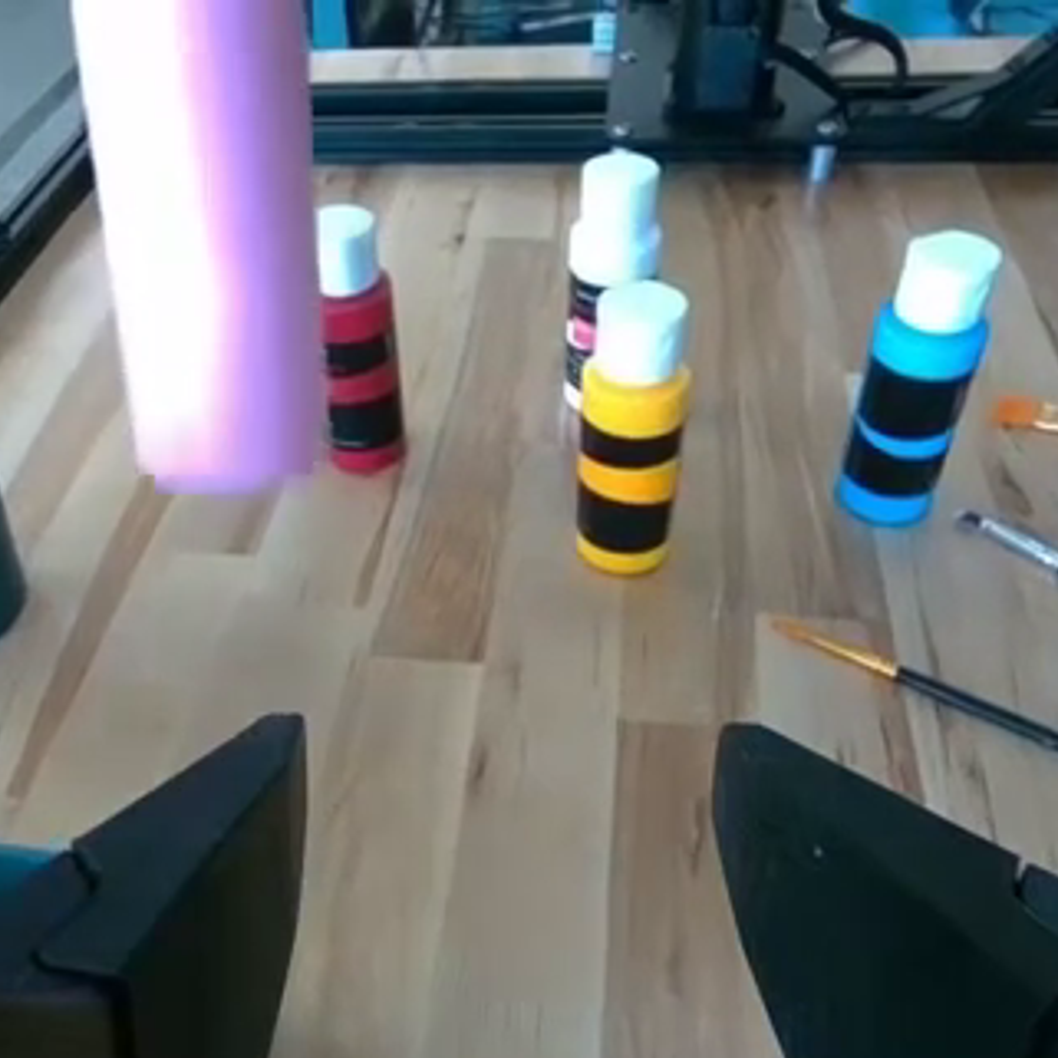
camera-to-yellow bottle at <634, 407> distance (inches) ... 13
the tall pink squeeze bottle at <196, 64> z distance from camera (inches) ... 8
